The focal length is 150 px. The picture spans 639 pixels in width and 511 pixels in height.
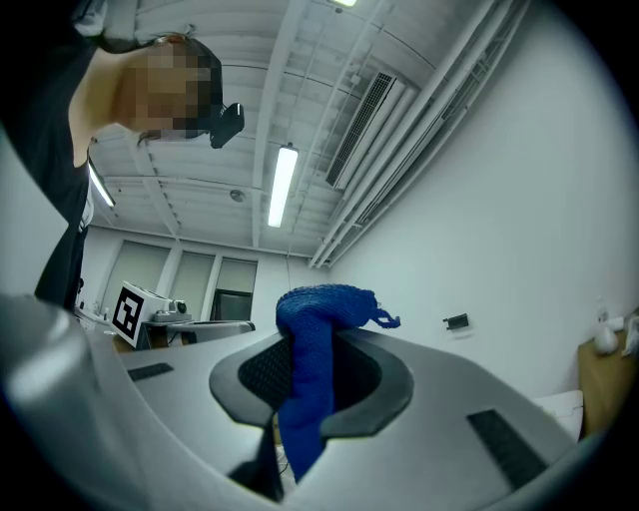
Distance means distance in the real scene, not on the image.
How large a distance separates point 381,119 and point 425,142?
50.7cm

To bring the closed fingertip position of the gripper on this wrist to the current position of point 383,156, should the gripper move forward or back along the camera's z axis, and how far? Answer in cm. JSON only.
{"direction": "forward", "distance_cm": 110.5}

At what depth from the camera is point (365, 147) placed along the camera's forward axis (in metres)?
1.28

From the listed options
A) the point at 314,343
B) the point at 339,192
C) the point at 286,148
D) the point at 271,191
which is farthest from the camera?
the point at 339,192

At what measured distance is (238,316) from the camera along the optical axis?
243.7 cm

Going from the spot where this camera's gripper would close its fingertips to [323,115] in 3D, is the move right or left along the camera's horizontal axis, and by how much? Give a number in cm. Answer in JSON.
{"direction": "right", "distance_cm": 6.7}

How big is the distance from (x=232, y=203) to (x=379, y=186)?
2.05 metres

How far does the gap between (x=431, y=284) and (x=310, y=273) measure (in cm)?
229.6

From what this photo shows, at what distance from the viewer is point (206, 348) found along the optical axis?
0.198 ft

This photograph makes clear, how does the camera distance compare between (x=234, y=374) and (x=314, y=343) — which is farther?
(x=314, y=343)

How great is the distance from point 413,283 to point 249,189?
6.777 ft

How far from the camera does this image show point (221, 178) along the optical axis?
1669 mm

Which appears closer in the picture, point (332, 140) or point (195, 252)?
point (332, 140)

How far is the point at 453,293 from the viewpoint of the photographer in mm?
917

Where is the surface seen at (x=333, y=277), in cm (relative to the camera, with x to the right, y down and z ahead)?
(35.0, 56.2, 304.5)

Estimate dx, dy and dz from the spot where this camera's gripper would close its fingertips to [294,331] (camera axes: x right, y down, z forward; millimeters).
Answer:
(-8, -1, -18)

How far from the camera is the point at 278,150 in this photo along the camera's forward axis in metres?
1.48

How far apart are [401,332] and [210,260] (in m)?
3.33

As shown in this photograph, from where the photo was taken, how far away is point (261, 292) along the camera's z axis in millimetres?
2547

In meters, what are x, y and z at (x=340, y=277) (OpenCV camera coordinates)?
(0.450, 0.512, 2.769)

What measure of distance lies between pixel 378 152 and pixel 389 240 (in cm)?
99.8

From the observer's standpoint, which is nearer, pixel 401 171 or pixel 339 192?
pixel 401 171

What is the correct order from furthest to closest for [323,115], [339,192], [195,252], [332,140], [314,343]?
[195,252] → [339,192] → [332,140] → [323,115] → [314,343]

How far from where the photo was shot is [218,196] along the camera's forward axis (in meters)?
1.91

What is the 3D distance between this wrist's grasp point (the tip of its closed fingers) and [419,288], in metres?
1.53

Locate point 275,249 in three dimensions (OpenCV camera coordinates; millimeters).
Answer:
(-834, -34, 2932)

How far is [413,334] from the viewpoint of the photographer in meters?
1.18
